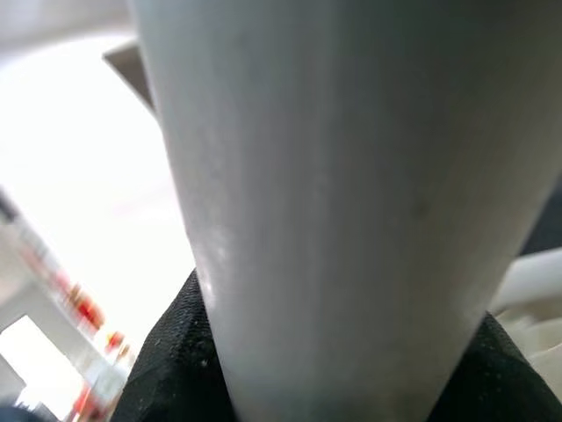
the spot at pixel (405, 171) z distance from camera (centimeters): 4
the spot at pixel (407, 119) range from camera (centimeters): 4
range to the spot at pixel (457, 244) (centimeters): 5
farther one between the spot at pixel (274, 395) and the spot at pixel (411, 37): spot at pixel (274, 395)
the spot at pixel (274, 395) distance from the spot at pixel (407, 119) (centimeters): 5
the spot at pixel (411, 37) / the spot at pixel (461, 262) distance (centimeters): 3
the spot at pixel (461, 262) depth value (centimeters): 5
